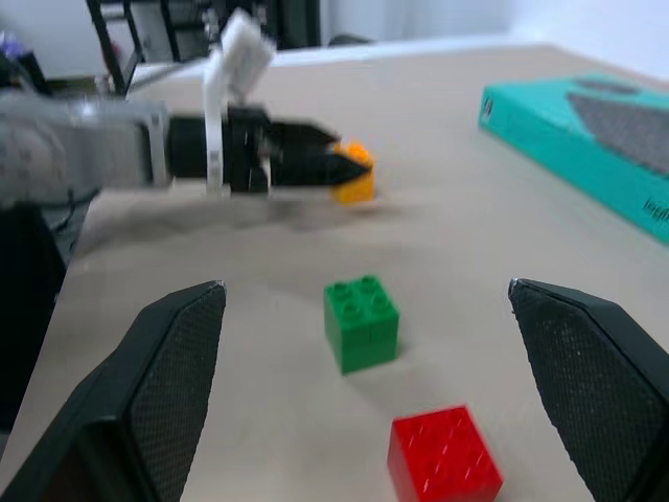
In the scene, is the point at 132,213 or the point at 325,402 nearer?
the point at 325,402

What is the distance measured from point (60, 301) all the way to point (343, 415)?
7.62 inches

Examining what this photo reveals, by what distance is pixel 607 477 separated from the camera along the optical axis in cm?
6.8

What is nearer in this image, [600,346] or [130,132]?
[600,346]

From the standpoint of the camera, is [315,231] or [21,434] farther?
[315,231]

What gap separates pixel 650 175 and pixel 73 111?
38.9cm

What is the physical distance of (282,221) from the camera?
0.324 metres

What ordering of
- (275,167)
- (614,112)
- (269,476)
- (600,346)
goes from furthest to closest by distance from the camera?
(614,112), (275,167), (269,476), (600,346)

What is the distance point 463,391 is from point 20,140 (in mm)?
287

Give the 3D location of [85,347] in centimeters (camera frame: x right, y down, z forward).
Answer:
(-13.9, 5.5, 23.3)

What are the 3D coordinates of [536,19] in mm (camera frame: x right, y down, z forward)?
(394, -439, 778)

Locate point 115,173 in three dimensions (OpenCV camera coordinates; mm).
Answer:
(-138, -50, 265)

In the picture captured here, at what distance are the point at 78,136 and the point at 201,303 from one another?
22.6 centimetres

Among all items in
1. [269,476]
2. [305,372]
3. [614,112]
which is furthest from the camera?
[614,112]

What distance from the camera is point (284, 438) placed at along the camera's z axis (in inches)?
7.42

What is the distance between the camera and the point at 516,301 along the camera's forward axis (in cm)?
9.8

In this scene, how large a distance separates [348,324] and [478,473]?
7.9 centimetres

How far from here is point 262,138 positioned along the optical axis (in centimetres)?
28.1

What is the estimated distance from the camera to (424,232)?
310mm

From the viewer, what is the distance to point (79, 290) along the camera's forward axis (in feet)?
0.880

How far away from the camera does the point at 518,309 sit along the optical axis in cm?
9.7

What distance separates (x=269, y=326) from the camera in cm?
24.1

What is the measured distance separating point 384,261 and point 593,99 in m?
0.298
